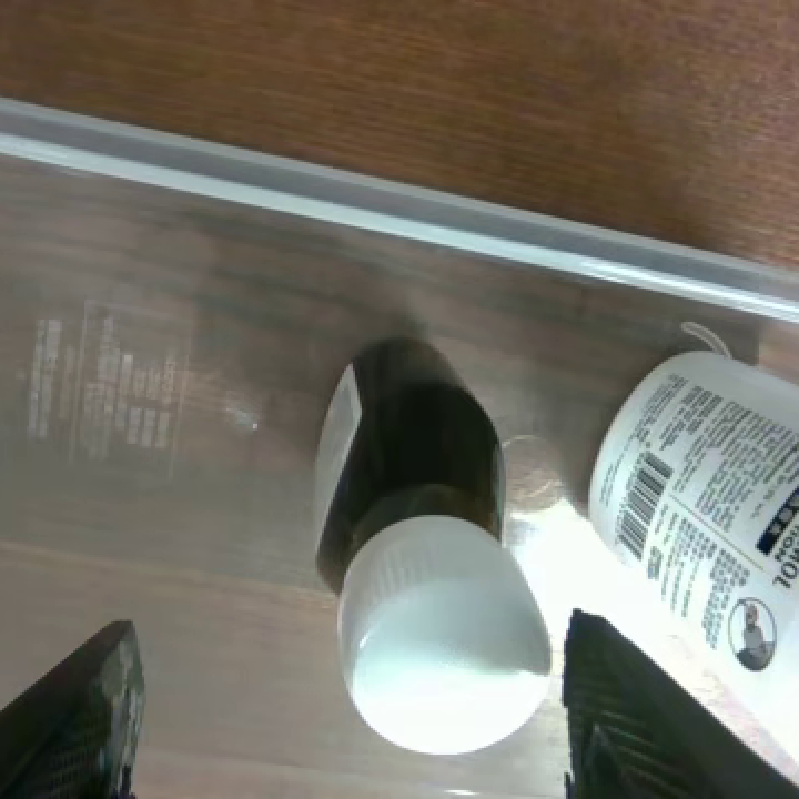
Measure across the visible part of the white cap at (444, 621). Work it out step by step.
True span ~ 3.5 cm
Opposite edges: (444, 518), (444, 753)
Span in the image = 753 - 518 = 235 px
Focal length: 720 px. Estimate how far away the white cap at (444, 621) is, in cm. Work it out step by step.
Depth = focal length * true span / span in the image = 720 * 3.5 / 235 = 10.7 cm
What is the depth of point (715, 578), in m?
0.15
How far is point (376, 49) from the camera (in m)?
0.18
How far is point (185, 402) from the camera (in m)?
0.21
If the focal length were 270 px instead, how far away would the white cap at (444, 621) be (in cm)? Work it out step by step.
Depth = focal length * true span / span in the image = 270 * 3.5 / 235 = 4.0 cm
